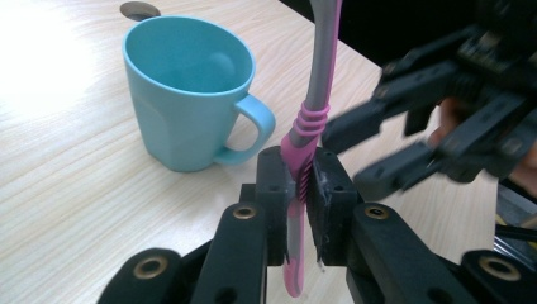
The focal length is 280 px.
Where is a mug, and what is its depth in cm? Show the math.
Position in the image: (190, 62)
Endpoints: (180, 17), (216, 162)
Size in pixels = √((216 - 180)² + (162 - 17)²) = 149 px
True size ≈ 11.8 cm
Distance = focal length × true size / size in pixels = 280 × 11.8 / 149 = 22.2 cm
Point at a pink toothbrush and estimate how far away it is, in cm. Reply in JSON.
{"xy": [315, 113], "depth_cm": 7.6}
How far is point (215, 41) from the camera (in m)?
0.223
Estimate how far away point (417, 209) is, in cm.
30.2
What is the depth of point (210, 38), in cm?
22.2
